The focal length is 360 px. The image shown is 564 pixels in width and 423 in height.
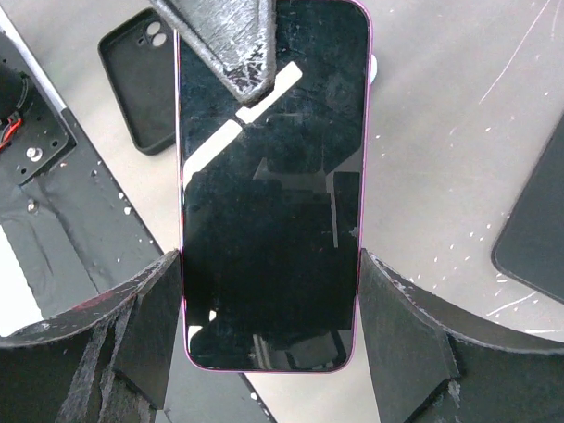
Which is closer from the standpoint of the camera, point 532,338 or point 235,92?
point 532,338

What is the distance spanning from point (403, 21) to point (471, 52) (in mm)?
62

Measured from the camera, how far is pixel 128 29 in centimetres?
36.8

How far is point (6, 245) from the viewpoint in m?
0.333

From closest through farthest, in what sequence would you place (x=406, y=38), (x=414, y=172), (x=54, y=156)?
1. (x=414, y=172)
2. (x=406, y=38)
3. (x=54, y=156)

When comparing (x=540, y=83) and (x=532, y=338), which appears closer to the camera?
(x=532, y=338)

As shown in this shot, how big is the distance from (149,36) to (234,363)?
1.115 ft

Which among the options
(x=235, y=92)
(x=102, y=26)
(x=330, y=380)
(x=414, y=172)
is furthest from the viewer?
(x=102, y=26)

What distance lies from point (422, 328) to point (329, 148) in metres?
0.073

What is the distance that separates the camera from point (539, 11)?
0.909 ft

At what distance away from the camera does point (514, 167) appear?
0.827 ft

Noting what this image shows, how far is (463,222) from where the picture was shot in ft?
0.824

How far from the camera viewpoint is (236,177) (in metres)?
0.135

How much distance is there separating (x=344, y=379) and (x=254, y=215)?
0.163 m

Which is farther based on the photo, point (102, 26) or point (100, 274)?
point (102, 26)

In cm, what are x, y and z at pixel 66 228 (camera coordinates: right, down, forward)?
(-19.4, 1.5, 32.4)

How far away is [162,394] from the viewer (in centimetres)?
11.7

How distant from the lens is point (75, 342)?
0.217ft

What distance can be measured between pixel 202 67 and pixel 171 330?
0.094m

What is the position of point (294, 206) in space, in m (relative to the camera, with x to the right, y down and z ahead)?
(0.005, -0.002, 0.137)

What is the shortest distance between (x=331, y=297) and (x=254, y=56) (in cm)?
9.3

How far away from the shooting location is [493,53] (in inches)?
10.92

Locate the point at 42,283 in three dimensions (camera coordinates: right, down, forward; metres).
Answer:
(-0.208, 0.063, 0.311)
